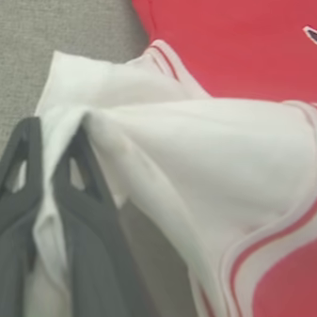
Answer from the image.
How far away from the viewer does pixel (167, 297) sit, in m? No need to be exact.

approximately 0.17 meters

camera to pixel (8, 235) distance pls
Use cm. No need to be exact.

approximately 7 centimeters

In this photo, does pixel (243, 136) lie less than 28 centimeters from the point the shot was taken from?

yes

